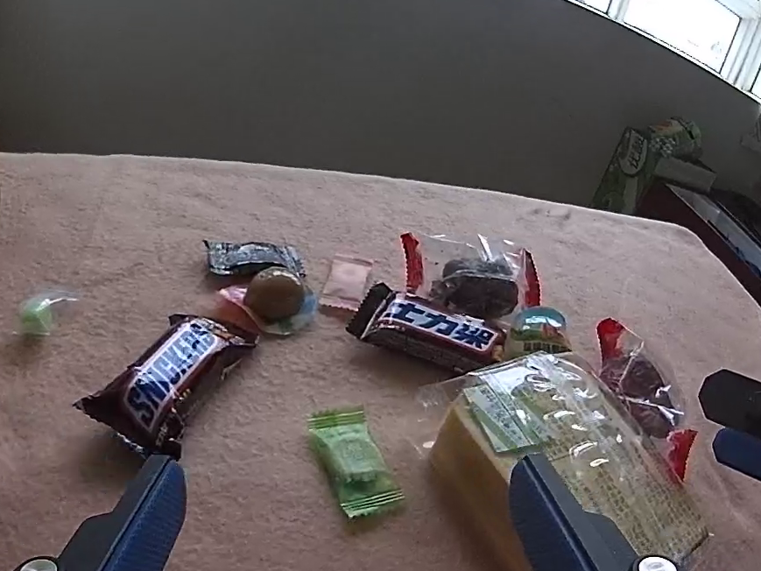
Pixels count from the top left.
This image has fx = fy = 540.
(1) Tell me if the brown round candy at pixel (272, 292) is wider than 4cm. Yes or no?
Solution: No.
